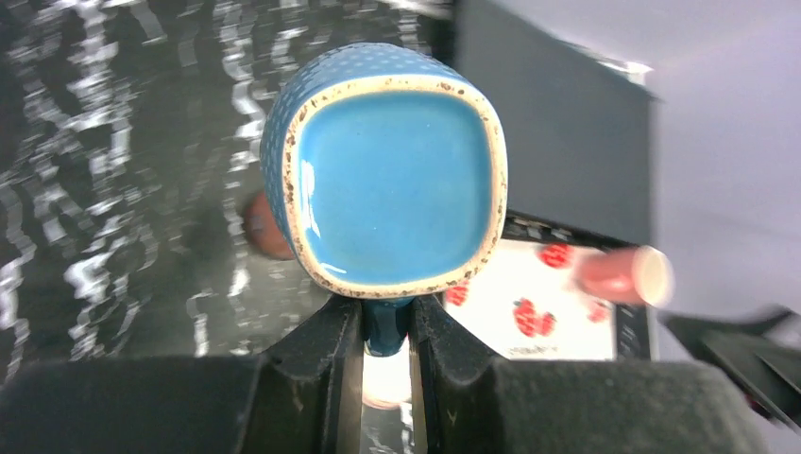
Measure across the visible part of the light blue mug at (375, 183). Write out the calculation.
Real size: about 5.6 cm
Edges: (297, 259), (475, 87)
Size in pixels = sqrt((475 - 297)^2 + (259 - 87)^2) = 248 px
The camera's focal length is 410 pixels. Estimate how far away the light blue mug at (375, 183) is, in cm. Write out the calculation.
Depth = focal length * real size / size in pixels = 410 * 5.6 / 248 = 9.3 cm
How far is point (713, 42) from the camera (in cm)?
71.8
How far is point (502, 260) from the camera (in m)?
0.579
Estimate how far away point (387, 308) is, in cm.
11.3
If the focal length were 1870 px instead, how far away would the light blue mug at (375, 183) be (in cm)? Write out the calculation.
Depth = focal length * real size / size in pixels = 1870 * 5.6 / 248 = 42.2 cm
